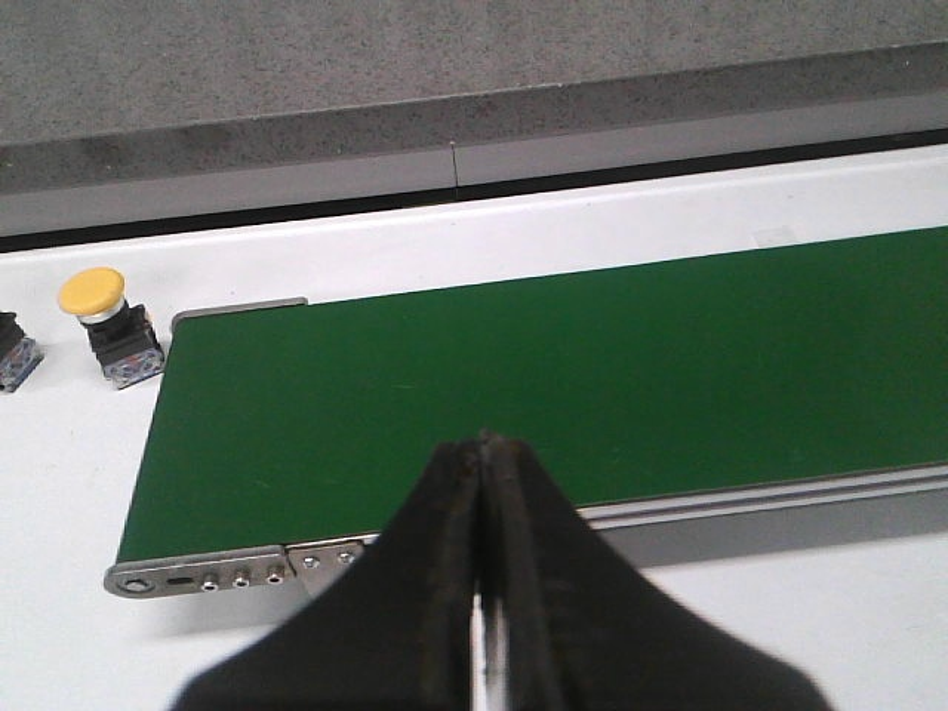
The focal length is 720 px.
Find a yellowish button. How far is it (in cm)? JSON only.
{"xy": [94, 289], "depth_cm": 43.6}
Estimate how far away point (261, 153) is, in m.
0.535
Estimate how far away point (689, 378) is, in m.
0.366
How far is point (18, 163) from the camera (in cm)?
52.3
